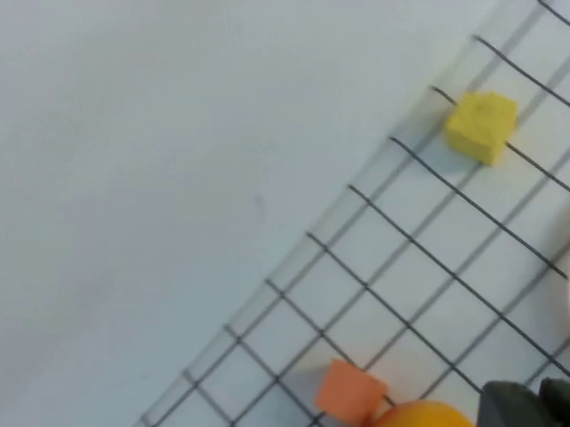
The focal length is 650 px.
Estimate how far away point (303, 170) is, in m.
0.453
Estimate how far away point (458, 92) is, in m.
0.527
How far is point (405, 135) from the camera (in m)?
0.526
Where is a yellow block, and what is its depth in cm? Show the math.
Position in the image: (482, 122)
Edge pixels: (455, 110), (508, 137)
Span in the image = √((508 - 455)² + (137 - 110)²) = 59 px
True span ≈ 4.5 cm
Depth = focal length × true span / span in the image = 650 × 4.5 / 59 = 49.6 cm
